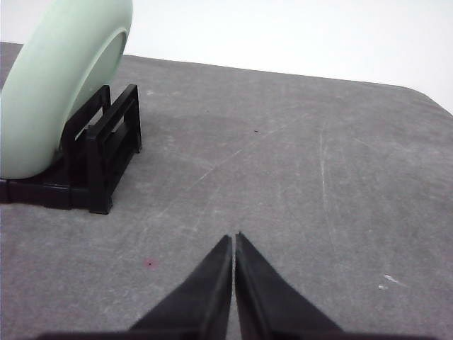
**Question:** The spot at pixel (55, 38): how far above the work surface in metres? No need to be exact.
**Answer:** 0.15

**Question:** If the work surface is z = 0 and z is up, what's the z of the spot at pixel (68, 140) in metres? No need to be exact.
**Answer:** 0.08

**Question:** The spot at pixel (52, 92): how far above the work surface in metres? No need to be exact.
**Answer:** 0.12

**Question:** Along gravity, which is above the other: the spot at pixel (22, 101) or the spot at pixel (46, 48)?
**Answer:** spot at pixel (46, 48)

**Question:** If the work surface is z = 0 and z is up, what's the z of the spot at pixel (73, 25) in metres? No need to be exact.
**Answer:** 0.16

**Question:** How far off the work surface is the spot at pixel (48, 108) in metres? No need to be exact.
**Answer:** 0.11

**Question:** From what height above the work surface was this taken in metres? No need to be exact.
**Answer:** 0.21

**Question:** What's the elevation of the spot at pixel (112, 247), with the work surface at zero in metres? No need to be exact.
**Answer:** 0.00

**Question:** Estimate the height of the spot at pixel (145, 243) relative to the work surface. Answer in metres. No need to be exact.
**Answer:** 0.00

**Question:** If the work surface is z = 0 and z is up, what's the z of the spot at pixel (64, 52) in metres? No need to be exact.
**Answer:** 0.14

